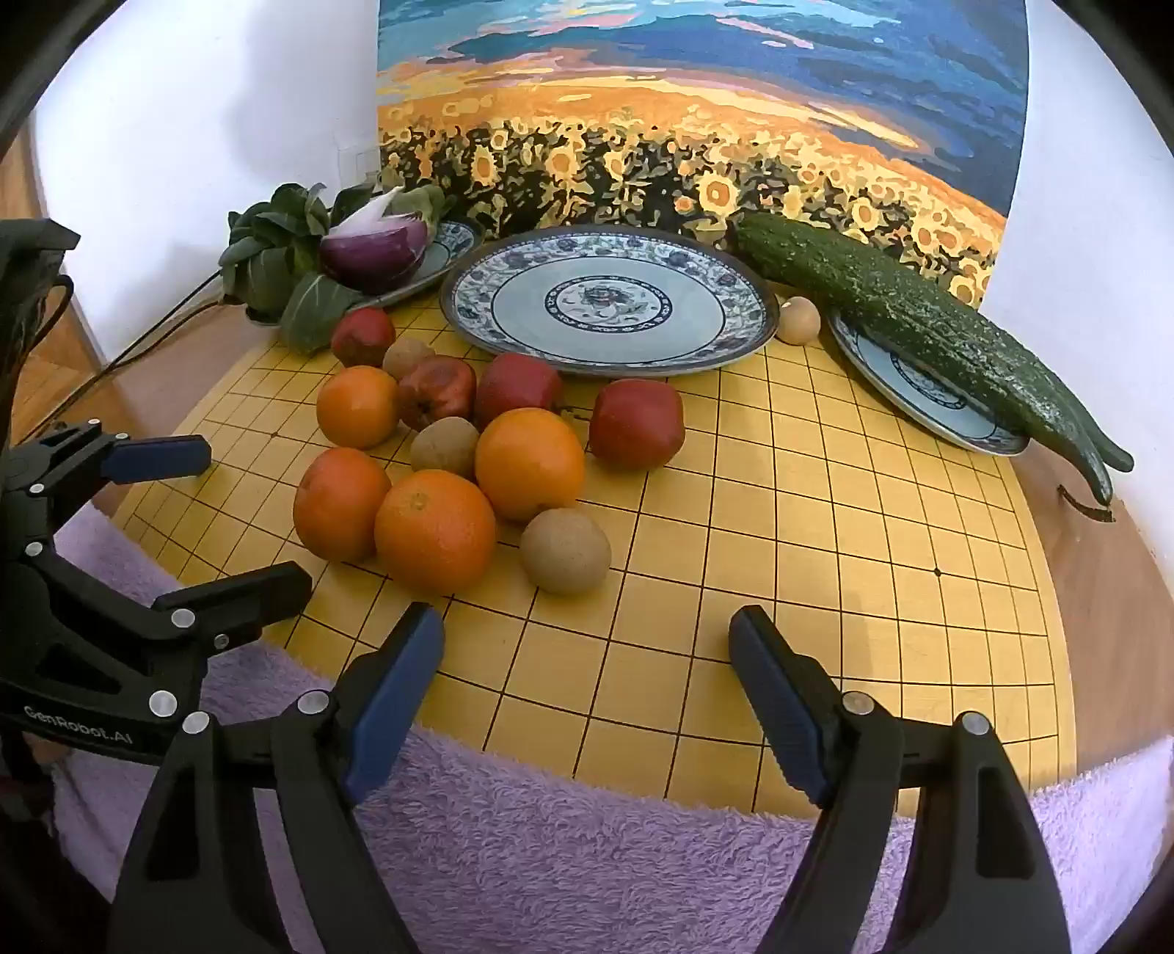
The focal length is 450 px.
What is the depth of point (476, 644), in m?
0.118
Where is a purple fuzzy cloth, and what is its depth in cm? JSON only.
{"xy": [491, 853], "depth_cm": 7.9}
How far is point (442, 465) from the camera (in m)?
0.135
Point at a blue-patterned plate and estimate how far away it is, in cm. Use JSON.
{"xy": [588, 299], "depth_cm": 22.7}
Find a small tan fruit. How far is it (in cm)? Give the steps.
Pixel: (564, 544)
Edge pixels: (520, 551), (610, 551)
Apparent size = 610 − 520 = 90 px
Physical size ≈ 2.4 cm
Distance = focal length × physical size ÷ apparent size = 450 × 2.4 ÷ 90 = 12.0 cm
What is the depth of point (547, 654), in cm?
11.7
